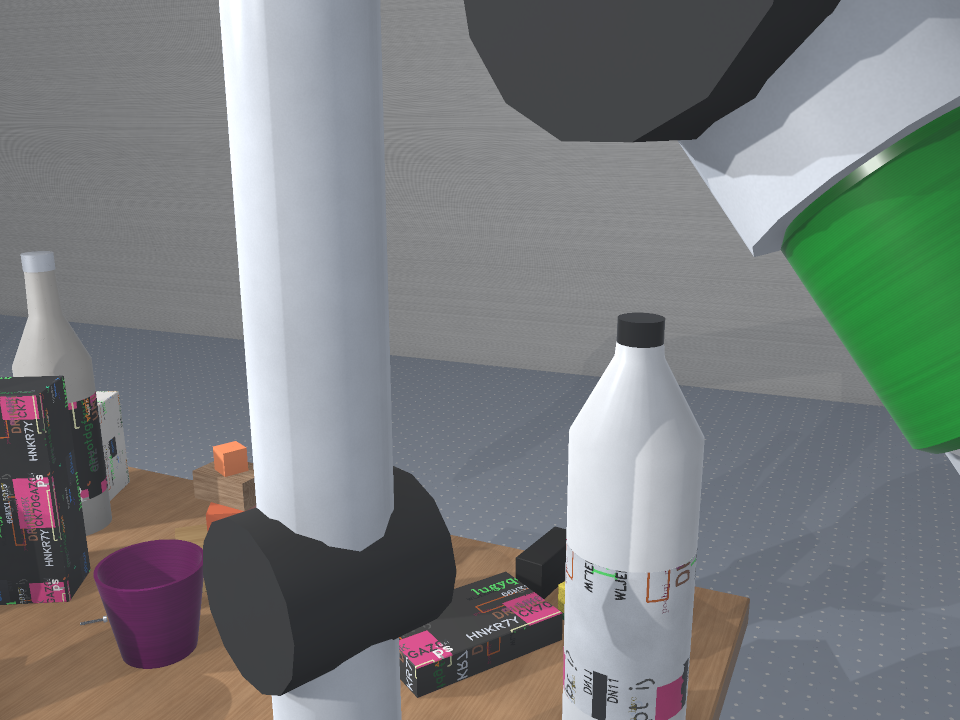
Give an estimate of the distance between the box at pixel [477, 633] and the bottle at pixel [631, 537]. (Unit: cm)
22.2 cm
The point at [610, 402] is how far from the camera, in cm?
55.7 cm
how far between the block at pixel [543, 563] and the cup at pixel [154, 612]
(Unit: cm)
33.5 cm
